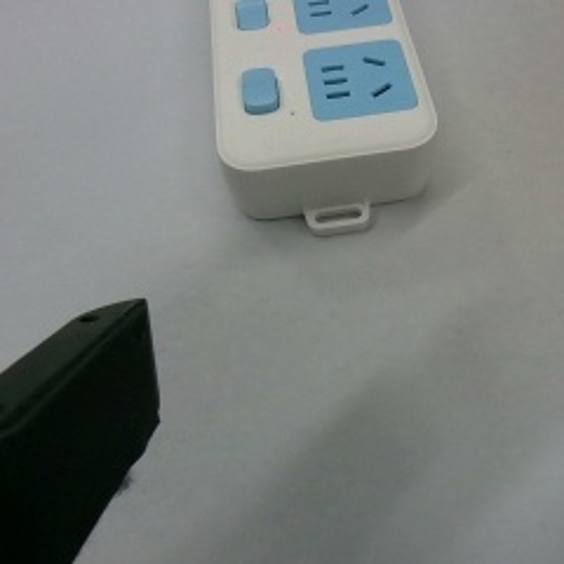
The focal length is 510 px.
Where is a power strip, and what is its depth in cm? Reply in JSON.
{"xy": [325, 109], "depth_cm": 16.4}
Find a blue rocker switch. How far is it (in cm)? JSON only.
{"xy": [259, 83], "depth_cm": 16.8}
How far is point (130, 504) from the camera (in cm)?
13.5
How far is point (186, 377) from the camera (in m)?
0.15
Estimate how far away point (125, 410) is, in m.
0.08
